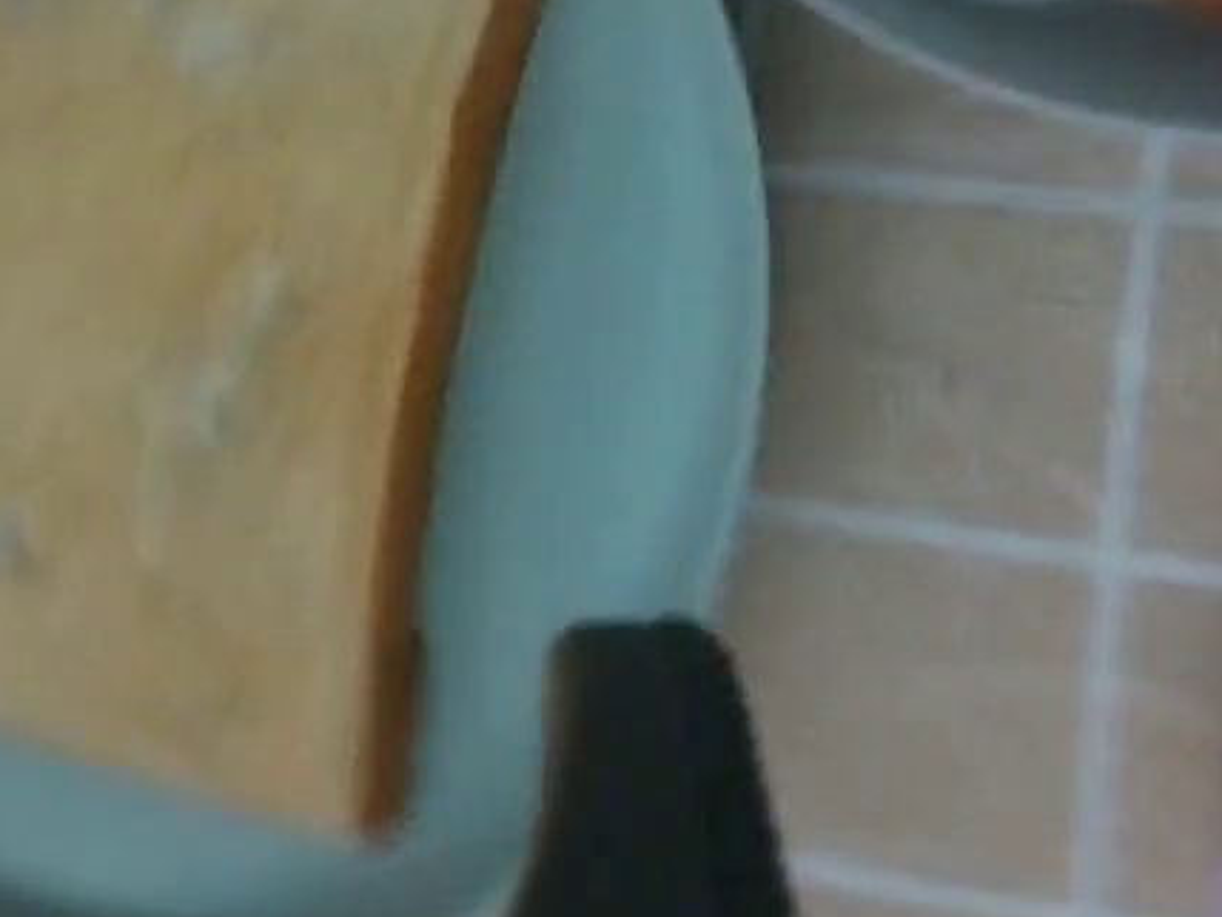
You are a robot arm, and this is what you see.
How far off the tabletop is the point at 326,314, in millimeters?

Roughly 25mm

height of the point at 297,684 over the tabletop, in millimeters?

Roughly 27mm

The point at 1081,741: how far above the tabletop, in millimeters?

Roughly 0mm

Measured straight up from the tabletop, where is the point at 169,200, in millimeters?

Roughly 26mm

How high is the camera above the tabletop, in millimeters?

Roughly 310mm

